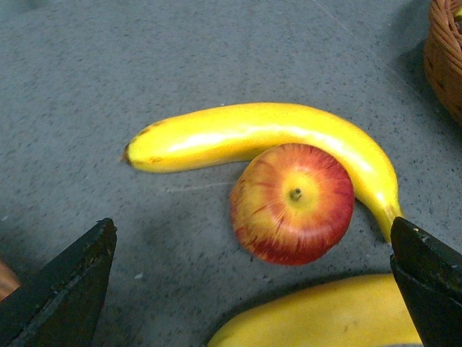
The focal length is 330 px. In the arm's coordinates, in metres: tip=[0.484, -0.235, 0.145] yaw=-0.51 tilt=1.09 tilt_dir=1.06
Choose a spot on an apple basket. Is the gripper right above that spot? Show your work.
Apple basket: at (453, 67)
Spot straight below the gripper: (227, 293)
Offset right in the picture: about 0.154 m
Offset up in the picture: about 0.137 m
Picture right, in the arm's axes = (cos(yaw), sin(yaw)) = (cos(-0.51), sin(-0.51)) = (0.873, -0.488)
Picture up, in the arm's axes = (-sin(yaw), cos(yaw)) = (0.488, 0.873)
Move = offset right * picture right + offset up * picture up = 0.154 * (0.873, -0.488) + 0.137 * (0.488, 0.873) = (0.201, 0.044) m
New position = tip + move = (0.484, -0.235) + (0.201, 0.044) = (0.685, -0.191) m
Length of the move = sqrt(0.201^2 + 0.044^2) = 0.206 m
Lined up (within 0.02 m)? 0.206 >= 0.02, so no
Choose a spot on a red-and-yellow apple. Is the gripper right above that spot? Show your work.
Red-and-yellow apple: at (293, 196)
Spot straight below the gripper: (227, 293)
Offset right in the picture: about 0.032 m
Offset up in the picture: about 0.037 m
Picture right, in the arm's axes = (cos(yaw), sin(yaw)) = (cos(-0.51), sin(-0.51)) = (0.873, -0.488)
Picture up, in the arm's axes = (-sin(yaw), cos(yaw)) = (0.488, 0.873)
Move = offset right * picture right + offset up * picture up = 0.032 * (0.873, -0.488) + 0.037 * (0.488, 0.873) = (0.046, 0.017) m
New position = tip + move = (0.484, -0.235) + (0.046, 0.017) = (0.530, -0.218) m
Length of the move = sqrt(0.046^2 + 0.017^2) = 0.049 m
Lined up (within 0.02 m)? 0.049 >= 0.02, so no
